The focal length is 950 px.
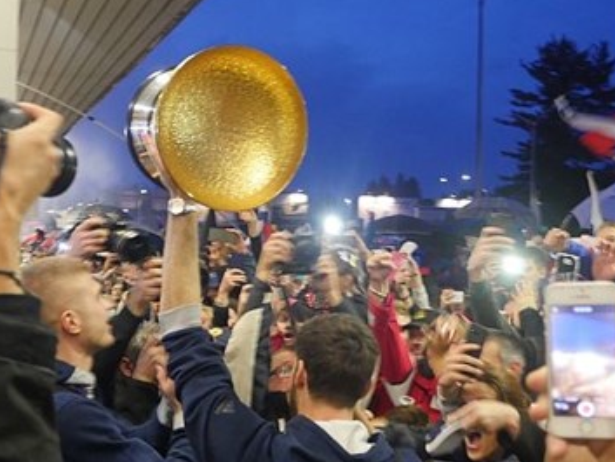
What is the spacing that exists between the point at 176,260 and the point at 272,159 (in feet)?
1.28

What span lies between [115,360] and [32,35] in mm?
7980

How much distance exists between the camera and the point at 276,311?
5.61m

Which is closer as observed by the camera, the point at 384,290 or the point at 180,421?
the point at 180,421

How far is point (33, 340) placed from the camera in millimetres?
1361

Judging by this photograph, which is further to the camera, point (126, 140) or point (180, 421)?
point (180, 421)

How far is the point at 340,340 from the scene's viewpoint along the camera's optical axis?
113 inches

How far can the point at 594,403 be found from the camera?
53.2 inches

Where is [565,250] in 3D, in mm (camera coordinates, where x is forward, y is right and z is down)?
(6905, 1821, 139)

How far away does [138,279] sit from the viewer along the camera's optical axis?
3.98m

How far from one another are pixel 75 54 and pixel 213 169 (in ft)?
33.6

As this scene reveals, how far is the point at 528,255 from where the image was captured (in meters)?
5.92

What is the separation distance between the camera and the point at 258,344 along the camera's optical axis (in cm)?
350

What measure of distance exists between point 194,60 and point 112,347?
183 centimetres

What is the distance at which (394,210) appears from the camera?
50.6 m

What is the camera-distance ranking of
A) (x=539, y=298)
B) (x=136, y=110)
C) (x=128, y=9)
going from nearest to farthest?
(x=136, y=110)
(x=539, y=298)
(x=128, y=9)

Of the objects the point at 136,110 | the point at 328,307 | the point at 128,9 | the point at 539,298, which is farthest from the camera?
the point at 128,9

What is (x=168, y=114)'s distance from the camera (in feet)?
8.21

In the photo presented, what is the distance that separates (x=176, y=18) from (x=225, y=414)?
320 inches

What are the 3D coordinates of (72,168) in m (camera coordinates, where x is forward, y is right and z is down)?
(1.90, -0.48, -0.13)

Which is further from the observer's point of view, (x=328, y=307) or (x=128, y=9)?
(x=128, y=9)

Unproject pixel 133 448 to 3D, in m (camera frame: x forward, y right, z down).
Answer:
(2.60, -0.49, 0.61)

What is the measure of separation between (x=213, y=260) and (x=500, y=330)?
363 cm
